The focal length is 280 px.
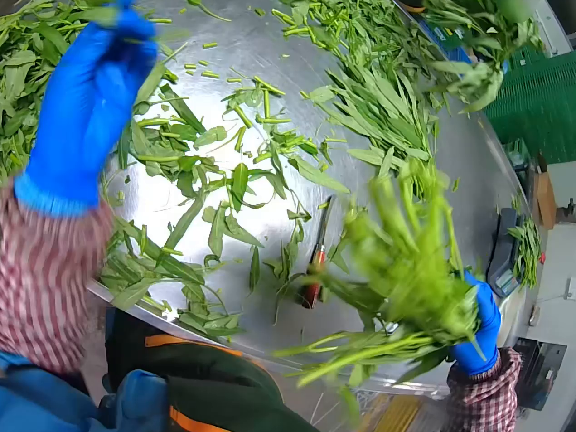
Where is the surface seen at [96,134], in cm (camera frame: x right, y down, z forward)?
(-13.1, -5.3, 15.1)

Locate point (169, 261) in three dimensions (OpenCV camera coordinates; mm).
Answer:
(-192, 78, 422)

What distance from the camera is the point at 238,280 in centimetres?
48.6

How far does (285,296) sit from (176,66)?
484 mm

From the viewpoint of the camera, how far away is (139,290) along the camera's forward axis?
38.5cm

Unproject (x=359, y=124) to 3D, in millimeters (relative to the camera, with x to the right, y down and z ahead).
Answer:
(168, -212, 609)

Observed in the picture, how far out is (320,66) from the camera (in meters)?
0.576

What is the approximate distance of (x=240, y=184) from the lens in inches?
18.63

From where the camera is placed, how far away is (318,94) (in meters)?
0.571

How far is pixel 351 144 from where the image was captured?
2.005 feet

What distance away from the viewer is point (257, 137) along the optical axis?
19.77 inches

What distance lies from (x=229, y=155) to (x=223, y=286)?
23.5 centimetres

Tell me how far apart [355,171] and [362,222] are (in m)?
0.414

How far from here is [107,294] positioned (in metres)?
0.357

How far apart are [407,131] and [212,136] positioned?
1.551 ft

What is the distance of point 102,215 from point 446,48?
3340 millimetres

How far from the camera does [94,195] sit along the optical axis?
16.6 cm
